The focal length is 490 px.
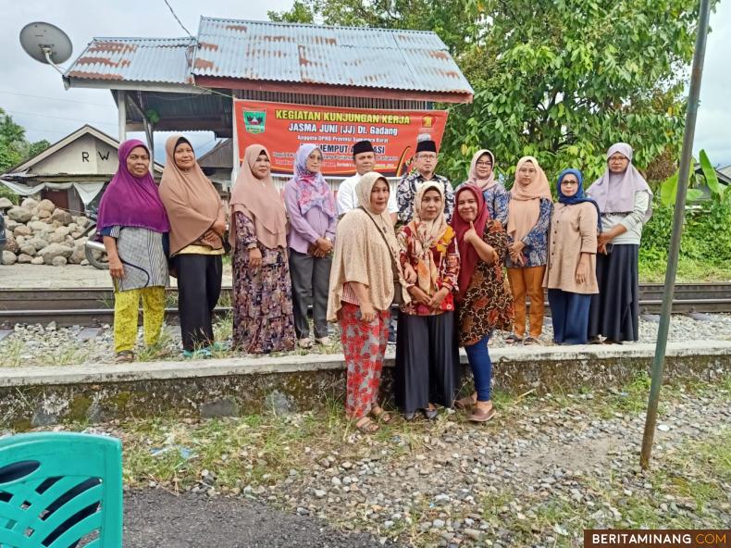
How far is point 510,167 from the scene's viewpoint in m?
8.45

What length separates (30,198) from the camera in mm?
14031

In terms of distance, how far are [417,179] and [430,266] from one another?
1070 mm

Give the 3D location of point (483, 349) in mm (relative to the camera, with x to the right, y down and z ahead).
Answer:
(727, 465, 3016)

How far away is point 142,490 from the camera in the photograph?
232cm

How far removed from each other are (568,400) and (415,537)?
1777 millimetres

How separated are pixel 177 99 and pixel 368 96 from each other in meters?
3.56

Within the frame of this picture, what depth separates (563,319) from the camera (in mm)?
4082

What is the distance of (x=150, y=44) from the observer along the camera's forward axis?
8.00 metres

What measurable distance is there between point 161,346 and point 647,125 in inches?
337

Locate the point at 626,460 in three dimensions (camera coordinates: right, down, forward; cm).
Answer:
(140, 100, 261)

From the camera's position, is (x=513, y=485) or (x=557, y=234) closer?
(x=513, y=485)

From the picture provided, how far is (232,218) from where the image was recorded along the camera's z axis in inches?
140

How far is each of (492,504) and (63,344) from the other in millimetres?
3885

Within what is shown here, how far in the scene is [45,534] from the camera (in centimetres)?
110

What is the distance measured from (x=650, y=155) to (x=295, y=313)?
7.63 meters

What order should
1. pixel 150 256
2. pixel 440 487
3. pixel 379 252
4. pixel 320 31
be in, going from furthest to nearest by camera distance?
pixel 320 31, pixel 150 256, pixel 379 252, pixel 440 487

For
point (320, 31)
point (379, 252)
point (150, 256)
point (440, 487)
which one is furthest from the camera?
point (320, 31)

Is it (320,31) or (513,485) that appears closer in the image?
(513,485)

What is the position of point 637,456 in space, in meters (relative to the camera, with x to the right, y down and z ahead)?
(1.47, 0.99, 2.65)

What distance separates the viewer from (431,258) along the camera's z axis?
2922mm

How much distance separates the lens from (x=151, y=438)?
2734 mm

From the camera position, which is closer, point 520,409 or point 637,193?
point 520,409
